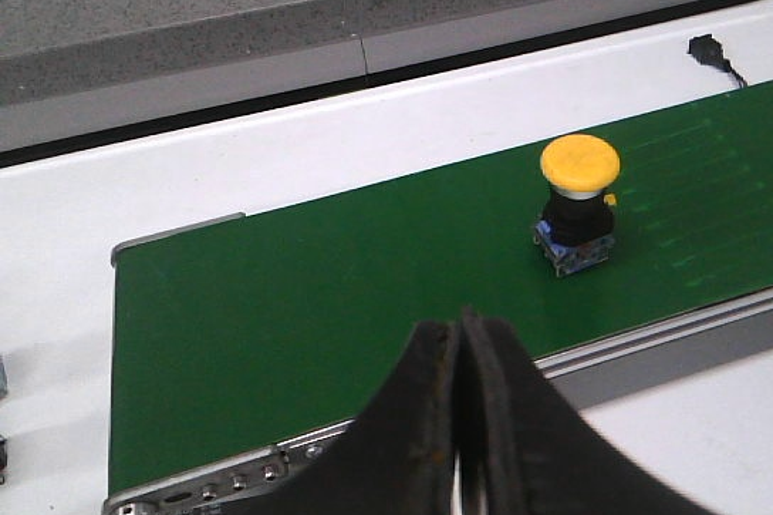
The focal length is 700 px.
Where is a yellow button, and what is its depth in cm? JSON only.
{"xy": [579, 162], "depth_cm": 32.7}
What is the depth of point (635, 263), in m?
0.383
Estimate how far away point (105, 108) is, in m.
0.561
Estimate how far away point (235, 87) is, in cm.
57.7
